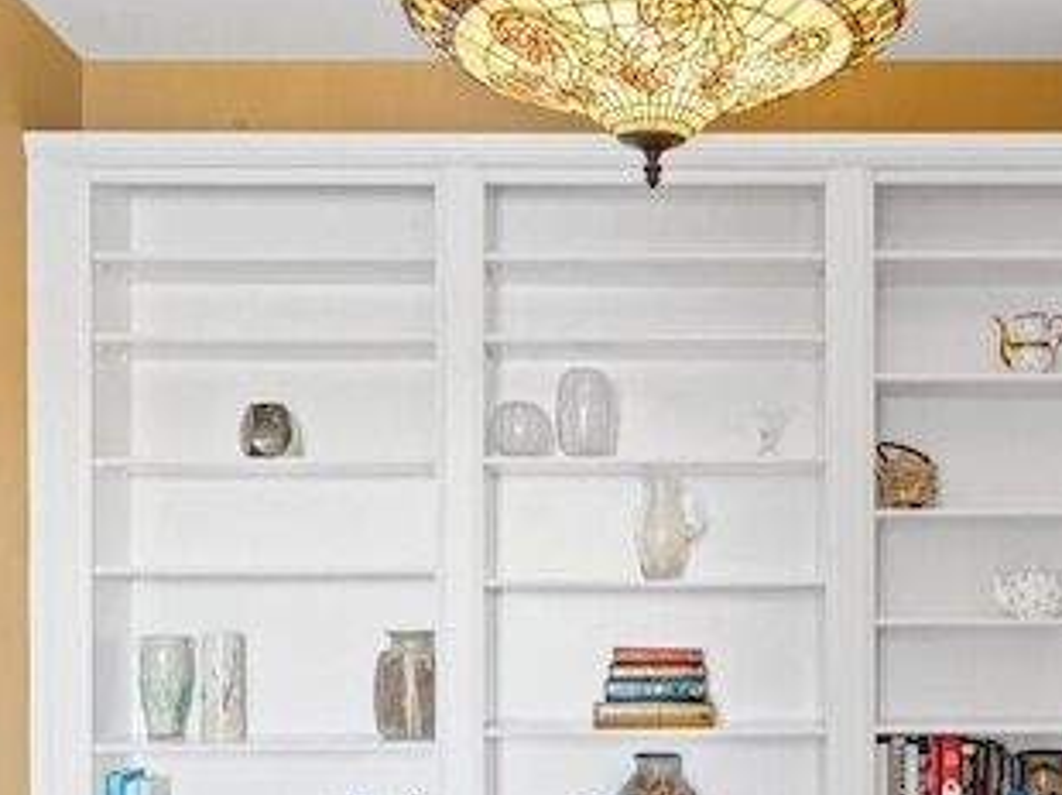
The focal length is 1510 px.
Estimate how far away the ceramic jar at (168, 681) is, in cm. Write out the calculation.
Opposite edges: (165, 633), (165, 741)
Physical span ≈ 25.4 cm
Span in the image = 741 - 633 = 108 px
Distance = focal length × physical span / span in the image = 1510 × 25.4 / 108 = 355.1 cm
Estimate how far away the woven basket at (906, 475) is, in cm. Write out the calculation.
Opposite edges: (902, 442), (902, 510)
Physical span ≈ 16.1 cm
Span in the image = 510 - 442 = 68 px
Distance = focal length × physical span / span in the image = 1510 × 16.1 / 68 = 357.5 cm
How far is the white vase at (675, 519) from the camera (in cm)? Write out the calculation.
Opposite edges: (670, 471), (654, 581)
Physical span ≈ 26.4 cm
Span in the image = √((670 - 654)² + (581 - 471)²) = 111 px
Distance = focal length × physical span / span in the image = 1510 × 26.4 / 111 = 359.1 cm
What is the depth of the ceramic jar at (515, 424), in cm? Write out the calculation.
Opposite edges: (485, 428), (553, 428)
Physical span ≈ 15.7 cm
Span in the image = 553 - 485 = 68 px
Distance = focal length × physical span / span in the image = 1510 × 15.7 / 68 = 348.6 cm
